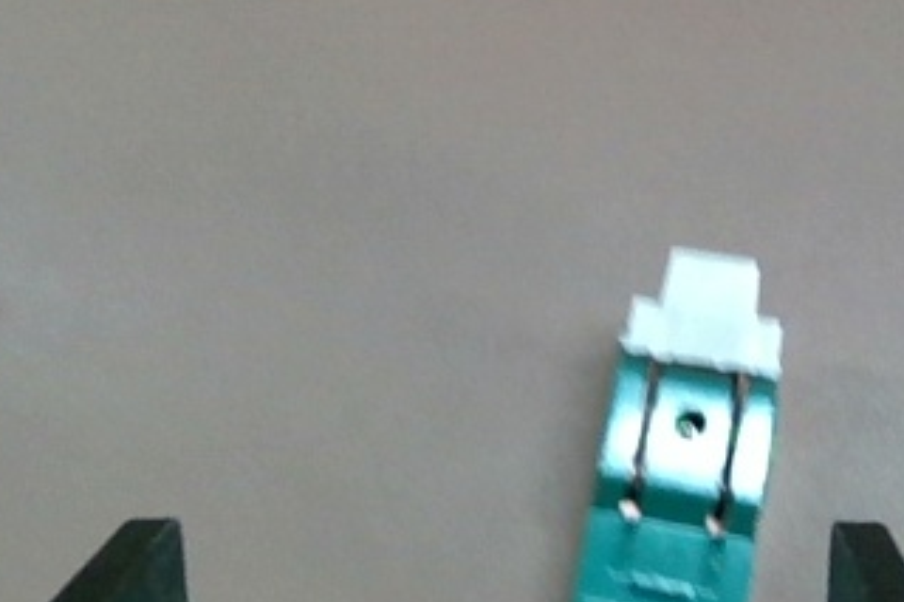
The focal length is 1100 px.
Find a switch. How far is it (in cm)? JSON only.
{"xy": [665, 586], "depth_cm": 26.8}
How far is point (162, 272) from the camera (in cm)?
33.6
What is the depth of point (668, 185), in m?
0.34
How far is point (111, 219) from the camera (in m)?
0.34
